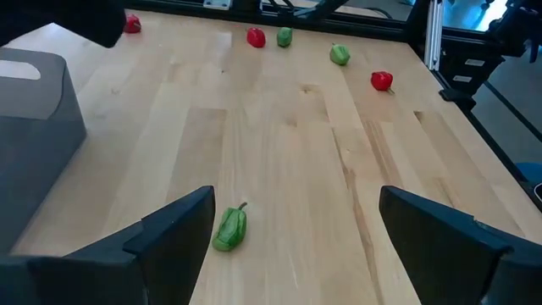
If sunlight bounced off a mirror at the red pepper at (381, 77) and landed on the green pepper at (229, 236), which way in the frame would the reflected light travel, right or left?
left

Swiping the green pepper at (229, 236) toward the gripper: left or right, from the camera's view?
right

Were the red pepper at (381, 77) exchanged with an item placed at the very middle of the picture, in which direction, left or right, would the red pepper at (381, 77) be carried?
left

Assuming identical actual sizes, which would cover fewer pixels: the green pepper at (229, 236) or the red pepper at (381, 77)?
the red pepper

First claim: the red pepper at (381, 77) is nearer the camera than the green pepper at (229, 236). Second claim: the green pepper at (229, 236) is nearer the camera than the red pepper at (381, 77). Which is true, the second claim or the first claim?
the second claim

